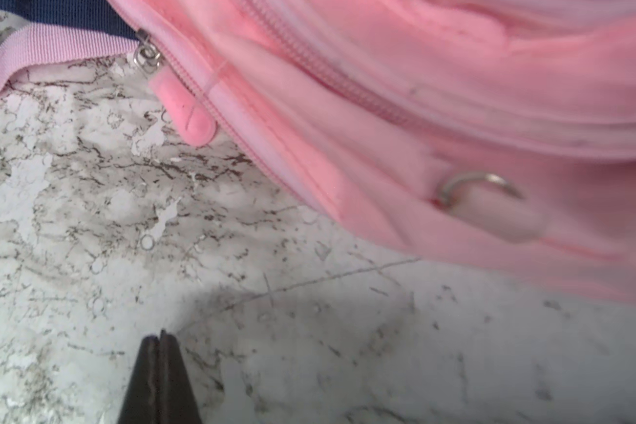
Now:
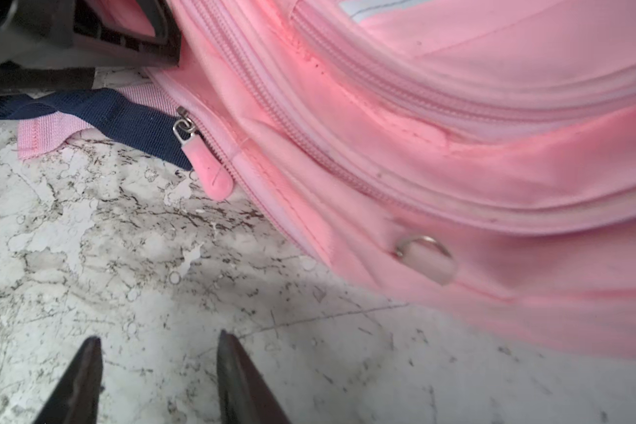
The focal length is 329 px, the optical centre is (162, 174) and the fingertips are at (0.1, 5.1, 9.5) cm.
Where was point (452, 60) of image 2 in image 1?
out of view
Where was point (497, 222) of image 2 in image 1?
[584, 145]
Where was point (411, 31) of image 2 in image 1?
out of view
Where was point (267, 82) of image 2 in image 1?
out of view
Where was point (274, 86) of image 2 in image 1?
out of view
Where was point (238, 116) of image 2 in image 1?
[211, 33]
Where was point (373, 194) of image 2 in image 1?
[402, 120]
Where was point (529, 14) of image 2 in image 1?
out of view
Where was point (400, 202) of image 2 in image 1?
[441, 128]
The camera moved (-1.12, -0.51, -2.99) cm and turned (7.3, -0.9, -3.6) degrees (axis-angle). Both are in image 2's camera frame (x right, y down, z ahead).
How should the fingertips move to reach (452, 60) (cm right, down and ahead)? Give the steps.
Match in image 1: out of view, so can't triangulate
Depth by eye ≈ 9.4 cm
Right of the camera ≈ 8.3 cm
Down from the camera ≈ -3.0 cm
From the fingertips = (right, down, depth) − fingertips = (8.3, -3.0, 9.4) − (0.1, 5.1, 9.5) = (8.2, -8.1, -0.1) cm
Would closing now pinch that exact spot? no
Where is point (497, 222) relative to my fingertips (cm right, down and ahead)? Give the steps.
Match in image 1: (584, 145)
Lens distortion: small
Corrected for the turn = (584, 145) rotated by (-7.3, 0.9, 3.6) degrees = (599, 214)
Shift in x = 599 − 497 = 102 px
Pixels from centre = 599 − 162 = 437 px
Depth = (focal length × move right − pixels from centre × move ahead) ÷ shift = (329 × (-1.12) − 437 × (-2.99)) ÷ 102 = (-368.48 − (-1306.63)) ÷ 102 = 938.15 ÷ 102 = 9.2 cm
Right of the camera = (x − centre x) × depth ÷ focal length = (497 − 162) × 9.2 ÷ 329 = 9.4 cm
Down from the camera = (y − centre y) × depth ÷ focal length = (222 − 174) × 9.2 ÷ 329 = 1.3 cm
From the fingertips = (right, down, depth) − fingertips = (9.4, 1.3, 9.2) − (0.1, 5.1, 9.5) = (9.3, -3.8, -0.3) cm
Would closing now pinch that exact spot? no
